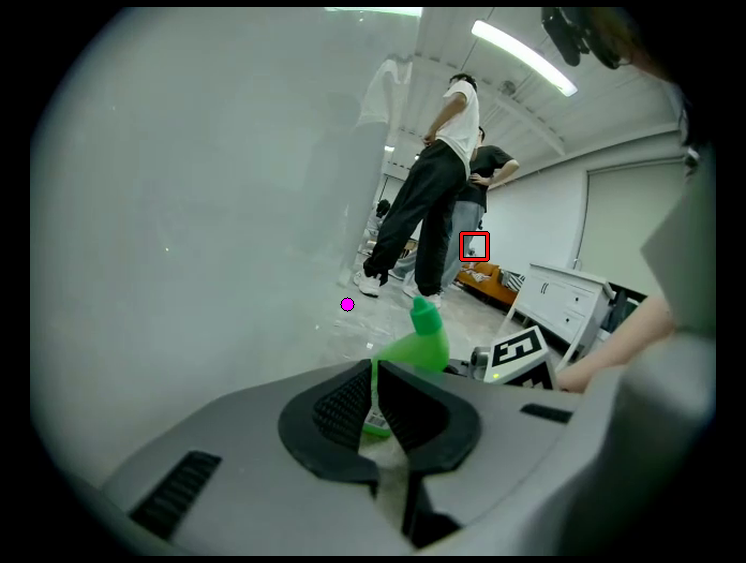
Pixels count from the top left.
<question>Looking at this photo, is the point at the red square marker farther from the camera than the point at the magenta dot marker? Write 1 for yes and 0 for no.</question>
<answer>1</answer>
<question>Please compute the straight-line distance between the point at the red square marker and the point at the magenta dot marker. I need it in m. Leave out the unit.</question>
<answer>4.32</answer>
